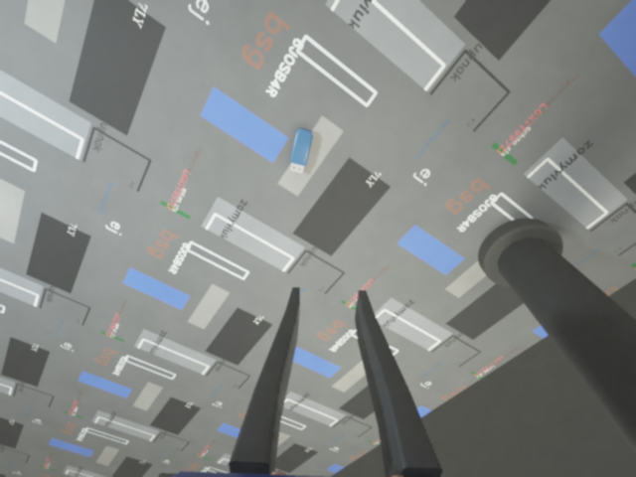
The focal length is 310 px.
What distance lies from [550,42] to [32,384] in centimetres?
87.5

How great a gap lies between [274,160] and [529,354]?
1.684 metres

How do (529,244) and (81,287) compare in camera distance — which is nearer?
(529,244)

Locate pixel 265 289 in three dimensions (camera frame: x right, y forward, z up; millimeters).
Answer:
(-72, 430, -71)

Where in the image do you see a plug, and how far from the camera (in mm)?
(300, 150), 324 mm

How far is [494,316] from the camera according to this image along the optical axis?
446mm

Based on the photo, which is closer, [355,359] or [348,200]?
[348,200]

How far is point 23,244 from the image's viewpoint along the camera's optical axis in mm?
400

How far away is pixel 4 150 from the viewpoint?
338 millimetres

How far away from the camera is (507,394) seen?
64.75 inches

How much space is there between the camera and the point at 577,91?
298 mm

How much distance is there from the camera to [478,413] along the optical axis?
5.711 feet

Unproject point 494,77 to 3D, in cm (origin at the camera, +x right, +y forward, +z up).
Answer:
(16.6, 29.3, 15.2)

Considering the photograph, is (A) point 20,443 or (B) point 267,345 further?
(A) point 20,443

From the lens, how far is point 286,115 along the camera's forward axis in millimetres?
314

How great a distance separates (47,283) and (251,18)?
438 mm

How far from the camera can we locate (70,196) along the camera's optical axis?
36.4 cm

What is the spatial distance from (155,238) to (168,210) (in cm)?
4.7
